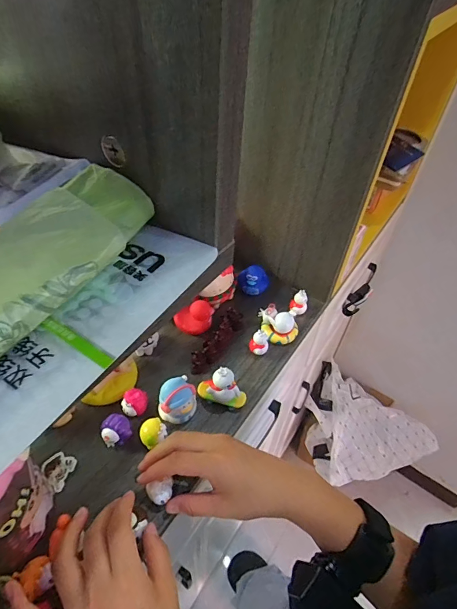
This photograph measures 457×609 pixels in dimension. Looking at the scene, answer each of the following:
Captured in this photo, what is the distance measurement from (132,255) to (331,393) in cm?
87.9

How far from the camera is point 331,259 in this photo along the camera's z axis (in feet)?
1.670

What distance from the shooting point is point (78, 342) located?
5.44 inches

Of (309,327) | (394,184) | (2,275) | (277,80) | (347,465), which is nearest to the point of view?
(2,275)

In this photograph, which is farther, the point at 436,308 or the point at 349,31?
the point at 436,308

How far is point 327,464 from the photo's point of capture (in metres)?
1.055

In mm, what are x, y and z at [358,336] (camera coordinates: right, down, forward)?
(479, 118, 1393)

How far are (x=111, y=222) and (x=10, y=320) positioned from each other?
0.198ft

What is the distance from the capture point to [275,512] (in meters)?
0.330

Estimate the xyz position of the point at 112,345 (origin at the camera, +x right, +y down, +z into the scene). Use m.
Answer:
(-0.043, 0.015, 0.140)

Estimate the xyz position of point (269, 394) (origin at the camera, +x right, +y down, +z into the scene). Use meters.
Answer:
(0.060, 0.131, 0.546)

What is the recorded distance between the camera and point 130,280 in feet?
0.528

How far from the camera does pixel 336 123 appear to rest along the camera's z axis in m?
0.398

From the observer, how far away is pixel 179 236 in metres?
0.190

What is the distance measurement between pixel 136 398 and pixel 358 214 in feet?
1.089

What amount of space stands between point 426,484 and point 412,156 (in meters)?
1.183

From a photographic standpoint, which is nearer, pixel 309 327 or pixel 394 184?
pixel 309 327

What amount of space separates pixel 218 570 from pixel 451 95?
134.9 cm

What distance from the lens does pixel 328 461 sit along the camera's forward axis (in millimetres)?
1051

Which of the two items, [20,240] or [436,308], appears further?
[436,308]

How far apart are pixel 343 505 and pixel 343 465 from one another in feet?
2.546

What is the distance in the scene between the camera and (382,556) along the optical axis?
12.63 inches

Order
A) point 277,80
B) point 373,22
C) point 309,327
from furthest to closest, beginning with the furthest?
point 309,327
point 277,80
point 373,22
